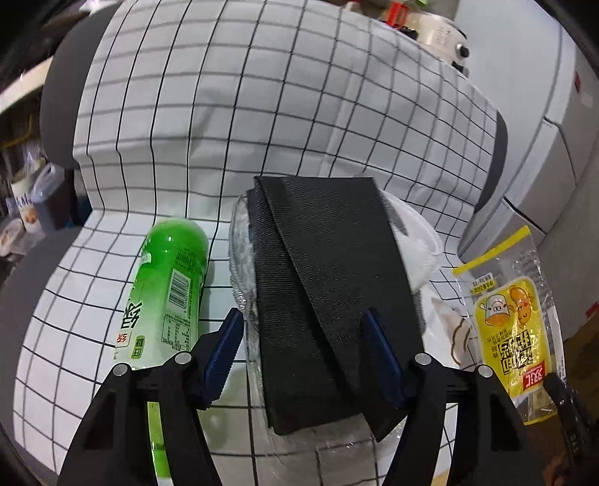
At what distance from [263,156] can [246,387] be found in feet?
0.803

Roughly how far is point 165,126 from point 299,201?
0.205m

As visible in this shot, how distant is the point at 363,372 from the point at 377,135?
28.7 cm

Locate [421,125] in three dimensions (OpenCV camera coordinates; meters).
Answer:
(0.178, -0.191, 0.269)

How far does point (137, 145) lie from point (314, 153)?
0.223 m

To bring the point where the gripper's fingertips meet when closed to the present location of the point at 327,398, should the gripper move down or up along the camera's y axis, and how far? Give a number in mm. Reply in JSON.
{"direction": "down", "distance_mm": 34}

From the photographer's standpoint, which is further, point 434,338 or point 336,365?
point 434,338

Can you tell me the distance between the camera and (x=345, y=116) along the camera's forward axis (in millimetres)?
248

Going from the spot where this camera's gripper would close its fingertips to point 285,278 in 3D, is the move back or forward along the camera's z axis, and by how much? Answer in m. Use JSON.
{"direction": "back", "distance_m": 0.026}

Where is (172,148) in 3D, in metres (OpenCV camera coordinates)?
(-0.150, -0.122, 0.219)

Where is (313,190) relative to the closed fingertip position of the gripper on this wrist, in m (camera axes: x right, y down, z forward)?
(0.008, -0.072, 0.000)

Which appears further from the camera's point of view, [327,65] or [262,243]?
[327,65]

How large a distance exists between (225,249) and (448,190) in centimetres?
36.7

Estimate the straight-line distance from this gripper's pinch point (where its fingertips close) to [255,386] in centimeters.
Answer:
7.5

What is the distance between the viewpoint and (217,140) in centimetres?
23.0

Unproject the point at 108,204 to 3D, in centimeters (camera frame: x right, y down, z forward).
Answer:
(-28.1, -7.2, 24.4)

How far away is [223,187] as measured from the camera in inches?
10.80

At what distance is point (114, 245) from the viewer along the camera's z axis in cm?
22.4

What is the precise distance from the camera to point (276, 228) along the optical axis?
11.1cm

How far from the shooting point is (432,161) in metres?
0.302

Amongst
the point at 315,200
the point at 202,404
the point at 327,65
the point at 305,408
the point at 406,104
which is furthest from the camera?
the point at 406,104

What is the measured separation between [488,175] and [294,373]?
0.485 m

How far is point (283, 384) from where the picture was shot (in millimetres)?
94

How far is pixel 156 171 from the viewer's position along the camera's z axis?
0.766ft

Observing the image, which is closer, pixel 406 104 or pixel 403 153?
pixel 406 104

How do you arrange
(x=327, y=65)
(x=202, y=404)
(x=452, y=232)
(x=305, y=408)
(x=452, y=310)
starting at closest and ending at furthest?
(x=202, y=404) < (x=305, y=408) < (x=327, y=65) < (x=452, y=310) < (x=452, y=232)

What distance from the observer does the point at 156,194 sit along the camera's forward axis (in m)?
0.256
